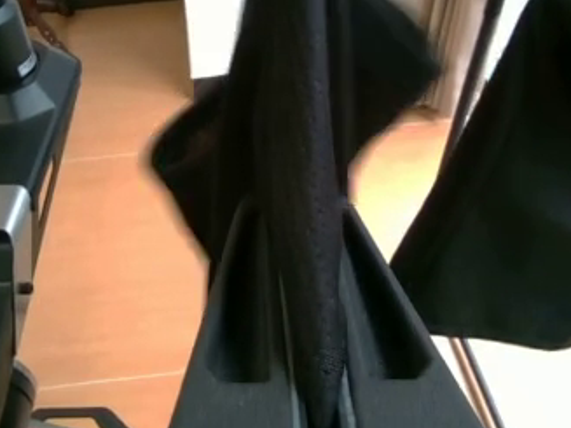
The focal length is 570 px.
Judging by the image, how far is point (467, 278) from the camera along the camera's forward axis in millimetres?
607

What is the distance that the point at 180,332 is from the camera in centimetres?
128.5

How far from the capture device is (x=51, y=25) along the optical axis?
2.280 meters

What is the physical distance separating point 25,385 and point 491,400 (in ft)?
3.354

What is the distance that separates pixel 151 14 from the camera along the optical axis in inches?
92.72

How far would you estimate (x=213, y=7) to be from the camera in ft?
5.932

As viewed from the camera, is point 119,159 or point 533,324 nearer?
point 533,324

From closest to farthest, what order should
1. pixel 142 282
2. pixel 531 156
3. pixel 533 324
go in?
pixel 531 156 → pixel 533 324 → pixel 142 282

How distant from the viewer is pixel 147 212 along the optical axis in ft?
5.096

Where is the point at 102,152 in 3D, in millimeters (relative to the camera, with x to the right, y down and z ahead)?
(-575, -190, 1730)

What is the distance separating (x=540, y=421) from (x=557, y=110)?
0.911 metres

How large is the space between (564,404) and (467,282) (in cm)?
77.9

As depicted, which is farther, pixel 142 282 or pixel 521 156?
pixel 142 282

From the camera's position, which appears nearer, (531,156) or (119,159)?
(531,156)

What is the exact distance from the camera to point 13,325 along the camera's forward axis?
41.0 cm

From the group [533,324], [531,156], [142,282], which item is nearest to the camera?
[531,156]

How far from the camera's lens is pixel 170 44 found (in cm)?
218.3

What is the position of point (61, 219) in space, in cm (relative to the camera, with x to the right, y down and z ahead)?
(-62.4, 1.5, 152.8)

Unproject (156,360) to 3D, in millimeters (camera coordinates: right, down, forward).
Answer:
(-290, 329, 1235)

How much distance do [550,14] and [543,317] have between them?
0.342m

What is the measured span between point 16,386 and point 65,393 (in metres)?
0.806

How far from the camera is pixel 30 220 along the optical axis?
44.3 cm

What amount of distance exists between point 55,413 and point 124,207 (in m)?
0.720
